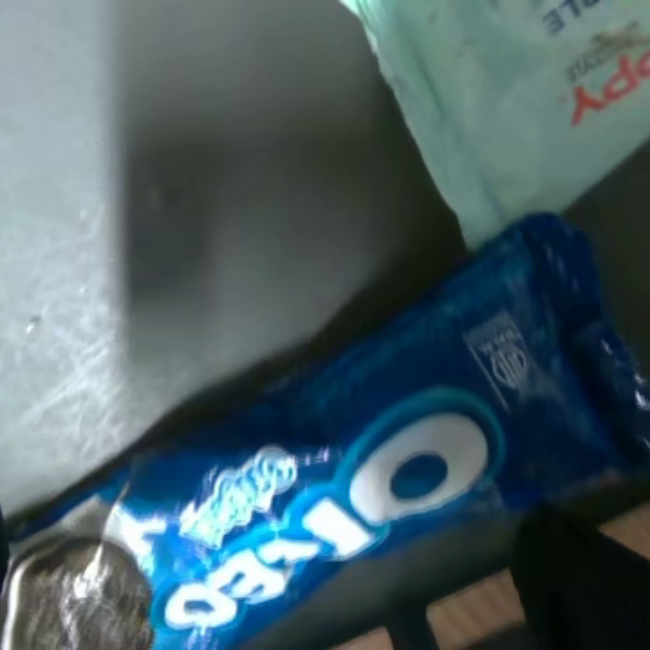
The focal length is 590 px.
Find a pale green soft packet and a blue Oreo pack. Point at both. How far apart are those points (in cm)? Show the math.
Pale green soft packet: pixel (475, 56), depth ≈ 10.8 cm
Blue Oreo pack: pixel (482, 408), depth ≈ 10.8 cm
Offset across the image ≈ 6.5 cm
Depth offset = 10.8 − 10.8 = 0.0 cm
Distance = √(offset across the image² + depth offset²) = √(6.5² + 0.0²) = 6.5 cm
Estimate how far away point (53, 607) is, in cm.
12.6
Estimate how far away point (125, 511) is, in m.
0.119
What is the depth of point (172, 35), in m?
0.119
